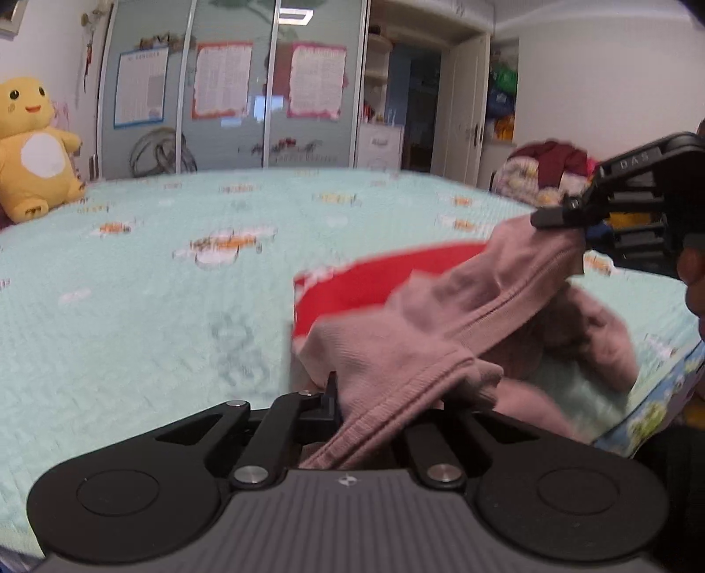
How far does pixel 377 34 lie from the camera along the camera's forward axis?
6.950 ft

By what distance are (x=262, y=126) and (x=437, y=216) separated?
195.2 centimetres

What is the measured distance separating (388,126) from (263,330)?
2585 mm

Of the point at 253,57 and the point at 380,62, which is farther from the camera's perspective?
the point at 380,62

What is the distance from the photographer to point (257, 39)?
180.5 cm

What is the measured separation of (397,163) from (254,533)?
2.81 metres

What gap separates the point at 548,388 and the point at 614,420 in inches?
2.83

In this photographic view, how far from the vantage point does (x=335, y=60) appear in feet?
6.68

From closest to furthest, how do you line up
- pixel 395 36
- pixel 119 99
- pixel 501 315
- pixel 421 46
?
pixel 501 315, pixel 119 99, pixel 395 36, pixel 421 46

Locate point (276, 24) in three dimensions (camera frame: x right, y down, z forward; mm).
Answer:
(-532, -2066, 1770)

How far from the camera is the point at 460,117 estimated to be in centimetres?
269.5

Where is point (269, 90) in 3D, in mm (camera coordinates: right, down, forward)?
(-582, -1554, 2030)

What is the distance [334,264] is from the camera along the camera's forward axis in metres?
0.43

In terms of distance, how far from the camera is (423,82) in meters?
4.37

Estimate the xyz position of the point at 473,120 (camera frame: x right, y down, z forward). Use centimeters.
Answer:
(114.0, -161.9, 249.6)

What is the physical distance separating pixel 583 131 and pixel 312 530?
2555mm

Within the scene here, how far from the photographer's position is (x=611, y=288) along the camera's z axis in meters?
0.45

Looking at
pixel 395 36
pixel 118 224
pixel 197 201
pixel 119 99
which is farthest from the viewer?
pixel 395 36

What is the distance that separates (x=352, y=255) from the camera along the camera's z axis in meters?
0.47

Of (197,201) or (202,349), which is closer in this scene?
(202,349)

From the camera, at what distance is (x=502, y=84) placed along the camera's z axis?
222.6 cm

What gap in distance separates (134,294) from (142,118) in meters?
2.38
